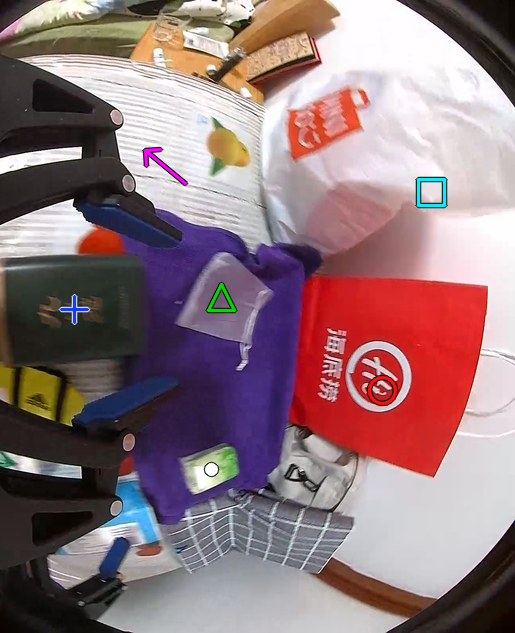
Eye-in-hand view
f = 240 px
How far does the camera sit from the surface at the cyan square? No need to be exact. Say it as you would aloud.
thirteen centimetres
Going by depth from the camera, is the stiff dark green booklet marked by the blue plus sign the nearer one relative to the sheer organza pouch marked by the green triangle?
yes
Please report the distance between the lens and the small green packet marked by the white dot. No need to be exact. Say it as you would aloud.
twenty-seven centimetres
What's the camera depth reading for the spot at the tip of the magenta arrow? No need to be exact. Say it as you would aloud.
twenty centimetres
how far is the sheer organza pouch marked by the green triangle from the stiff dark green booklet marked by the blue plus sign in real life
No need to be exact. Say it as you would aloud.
seventeen centimetres
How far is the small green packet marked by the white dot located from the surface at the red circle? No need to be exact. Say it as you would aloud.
twenty-four centimetres
